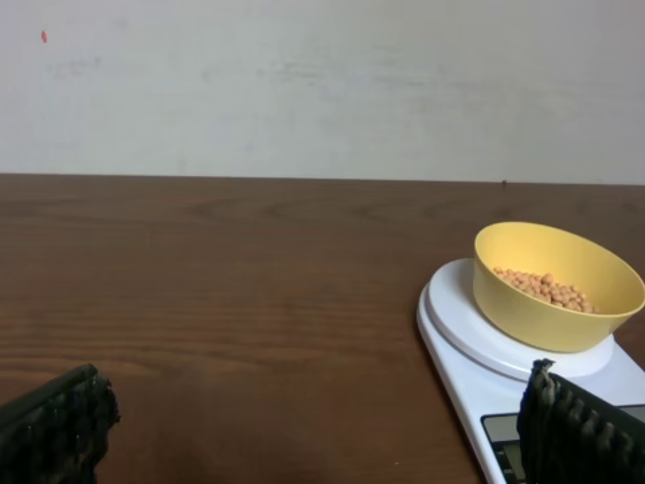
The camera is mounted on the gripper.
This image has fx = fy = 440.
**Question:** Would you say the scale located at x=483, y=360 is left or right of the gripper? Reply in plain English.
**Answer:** The scale located at x=483, y=360 is positioned to the gripper's right.

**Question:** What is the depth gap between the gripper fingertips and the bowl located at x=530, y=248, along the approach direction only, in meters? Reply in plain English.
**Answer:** Depth-wise, along the approach, the bowl located at x=530, y=248 lies in front of the fingers by 0.257 meters.

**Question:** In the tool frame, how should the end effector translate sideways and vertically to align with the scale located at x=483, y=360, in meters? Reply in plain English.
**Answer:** The in-plane displacement from the gripper axis to the scale located at x=483, y=360 amounts to 0.112 meters right and 0.134 meters down.

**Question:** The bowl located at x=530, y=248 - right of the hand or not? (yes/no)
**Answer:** yes

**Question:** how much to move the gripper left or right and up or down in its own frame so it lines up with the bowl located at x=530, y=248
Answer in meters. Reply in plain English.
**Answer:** The alignment correction needed for the bowl located at x=530, y=248 in gripper coordinates is 0.176 meters right and 0.093 meters down.

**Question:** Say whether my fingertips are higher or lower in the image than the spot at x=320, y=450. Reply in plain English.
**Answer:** In the image, the fingertips appear higher than the spot at x=320, y=450.

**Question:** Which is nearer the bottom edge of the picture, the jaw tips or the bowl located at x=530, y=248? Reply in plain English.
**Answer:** The jaw tips are nearer the bottom of the picture than the bowl located at x=530, y=248.

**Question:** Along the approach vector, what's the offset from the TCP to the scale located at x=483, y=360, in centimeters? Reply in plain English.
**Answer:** To be level with the scale located at x=483, y=360, the gripper must still advance 16.4 centimeters.

